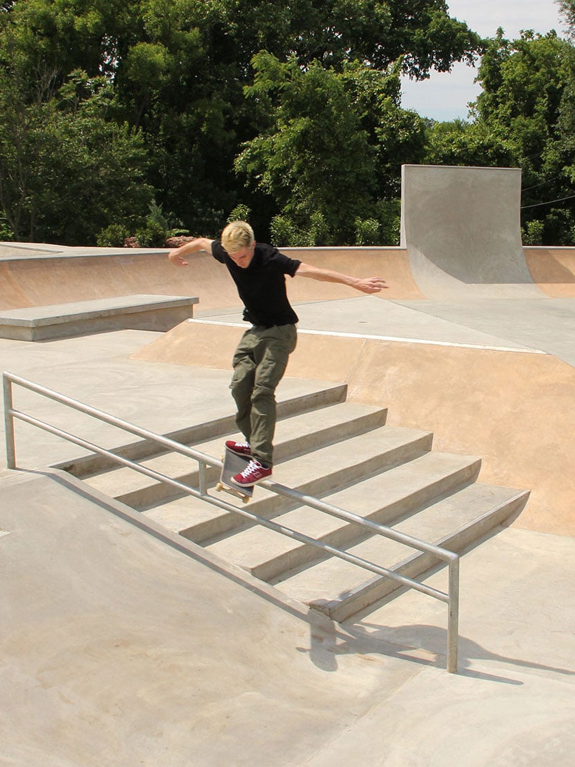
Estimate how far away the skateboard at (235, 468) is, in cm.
508.2
